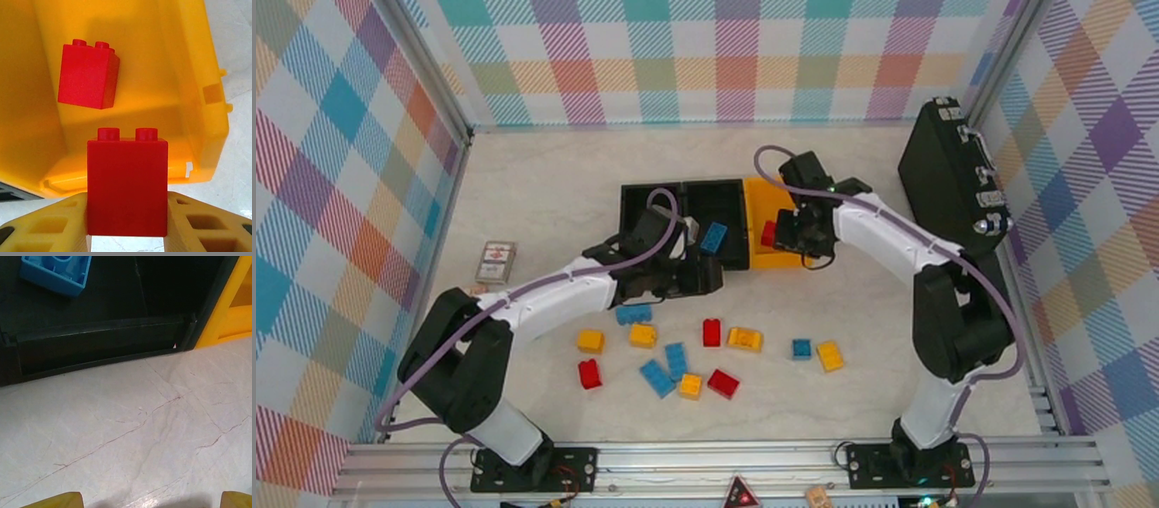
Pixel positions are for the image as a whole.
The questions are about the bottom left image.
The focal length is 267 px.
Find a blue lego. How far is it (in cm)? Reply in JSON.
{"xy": [58, 262], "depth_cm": 13.5}
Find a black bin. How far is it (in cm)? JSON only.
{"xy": [92, 330], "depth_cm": 12.3}
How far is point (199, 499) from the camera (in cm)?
21.8
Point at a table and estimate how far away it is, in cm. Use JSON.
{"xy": [139, 432], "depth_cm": 18.9}
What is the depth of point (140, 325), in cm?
13.6
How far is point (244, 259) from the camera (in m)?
0.13
